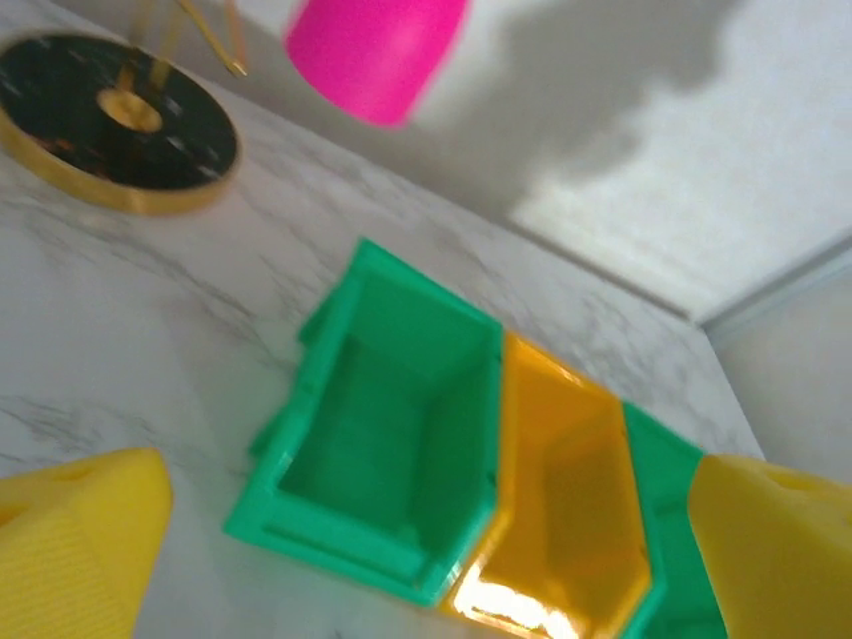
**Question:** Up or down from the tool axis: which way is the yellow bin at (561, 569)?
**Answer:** down

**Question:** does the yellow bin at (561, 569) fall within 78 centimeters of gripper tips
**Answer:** yes

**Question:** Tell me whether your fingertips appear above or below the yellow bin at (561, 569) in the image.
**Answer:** above

